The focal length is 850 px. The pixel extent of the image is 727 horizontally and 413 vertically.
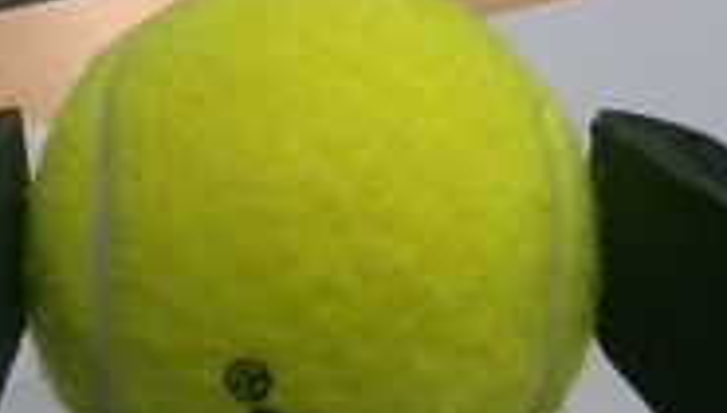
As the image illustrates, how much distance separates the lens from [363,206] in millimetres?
83

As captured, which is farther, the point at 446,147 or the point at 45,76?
the point at 45,76

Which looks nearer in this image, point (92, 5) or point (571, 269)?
point (571, 269)

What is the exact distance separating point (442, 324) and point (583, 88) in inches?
11.48

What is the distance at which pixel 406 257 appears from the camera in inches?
3.32

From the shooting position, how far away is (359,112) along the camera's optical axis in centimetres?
8.5

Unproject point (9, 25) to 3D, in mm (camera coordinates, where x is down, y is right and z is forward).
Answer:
(-83, -162, 375)

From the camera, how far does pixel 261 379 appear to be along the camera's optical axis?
8.5cm

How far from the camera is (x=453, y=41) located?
0.095 meters

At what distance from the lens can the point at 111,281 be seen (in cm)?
8.7

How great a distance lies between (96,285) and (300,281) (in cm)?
2.3

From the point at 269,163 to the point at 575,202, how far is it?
37 millimetres

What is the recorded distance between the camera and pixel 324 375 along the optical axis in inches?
3.34

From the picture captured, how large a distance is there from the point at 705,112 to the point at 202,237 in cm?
31.7

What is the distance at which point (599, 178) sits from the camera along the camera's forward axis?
0.110 metres

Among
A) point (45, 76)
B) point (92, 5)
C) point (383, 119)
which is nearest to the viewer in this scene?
point (383, 119)

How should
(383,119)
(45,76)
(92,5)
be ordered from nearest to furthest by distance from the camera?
(383,119), (45,76), (92,5)

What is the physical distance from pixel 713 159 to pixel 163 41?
61mm

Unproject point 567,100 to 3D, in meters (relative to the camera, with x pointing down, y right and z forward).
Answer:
(-0.042, 0.079, 0.355)

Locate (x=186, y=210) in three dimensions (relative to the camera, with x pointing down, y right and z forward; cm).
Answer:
(0.0, -1.8, 8.4)

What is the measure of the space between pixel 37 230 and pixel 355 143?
4.0 cm

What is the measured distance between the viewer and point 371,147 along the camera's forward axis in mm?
85
